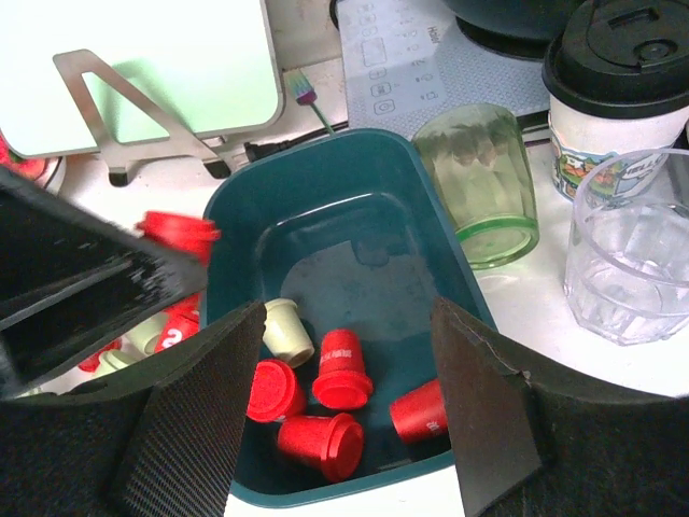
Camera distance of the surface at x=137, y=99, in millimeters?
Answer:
375 millimeters
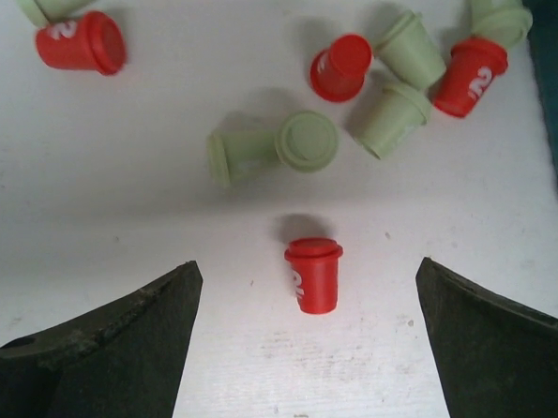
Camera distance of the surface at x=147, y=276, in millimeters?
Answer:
243 millimeters
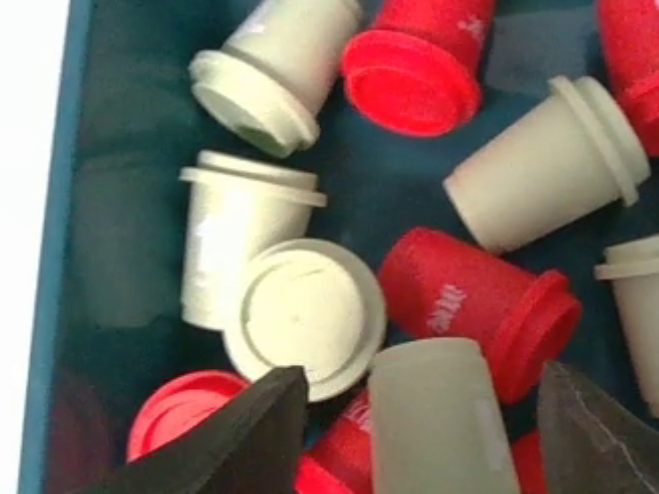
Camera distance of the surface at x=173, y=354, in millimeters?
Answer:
205 millimeters
